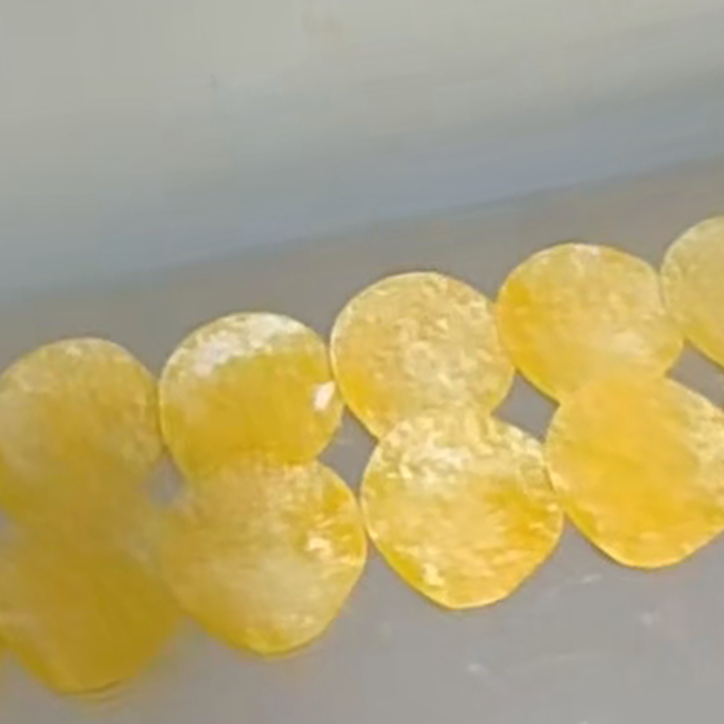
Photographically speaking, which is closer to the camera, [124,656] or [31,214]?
[124,656]

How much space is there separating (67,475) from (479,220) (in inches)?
8.70

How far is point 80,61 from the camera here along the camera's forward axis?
0.626m

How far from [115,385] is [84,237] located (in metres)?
0.086

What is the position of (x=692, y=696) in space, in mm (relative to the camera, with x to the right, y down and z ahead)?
(126, 127, 521)

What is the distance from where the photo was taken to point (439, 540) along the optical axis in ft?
1.833

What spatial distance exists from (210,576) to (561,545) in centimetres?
14.2

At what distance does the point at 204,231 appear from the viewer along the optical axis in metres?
0.643

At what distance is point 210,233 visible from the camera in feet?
2.108

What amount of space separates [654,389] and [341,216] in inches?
6.49

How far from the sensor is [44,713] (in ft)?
1.750

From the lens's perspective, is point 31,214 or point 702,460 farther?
point 31,214

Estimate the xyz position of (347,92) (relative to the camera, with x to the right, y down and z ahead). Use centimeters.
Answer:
(-0.6, -12.1, 61.7)

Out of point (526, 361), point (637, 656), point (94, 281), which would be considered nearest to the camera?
point (637, 656)

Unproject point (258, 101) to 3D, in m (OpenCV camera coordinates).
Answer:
(-0.046, -0.116, 0.618)

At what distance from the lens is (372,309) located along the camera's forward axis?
0.618 m

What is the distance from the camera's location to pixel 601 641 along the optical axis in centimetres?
53.4

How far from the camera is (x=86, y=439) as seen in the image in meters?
0.593

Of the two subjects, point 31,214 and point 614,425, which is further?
point 31,214

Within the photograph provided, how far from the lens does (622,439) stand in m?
0.576

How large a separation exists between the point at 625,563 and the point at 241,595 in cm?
15.4

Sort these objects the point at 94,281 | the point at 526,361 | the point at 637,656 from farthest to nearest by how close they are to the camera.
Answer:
the point at 94,281 > the point at 526,361 > the point at 637,656

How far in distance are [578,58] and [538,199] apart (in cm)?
6.8
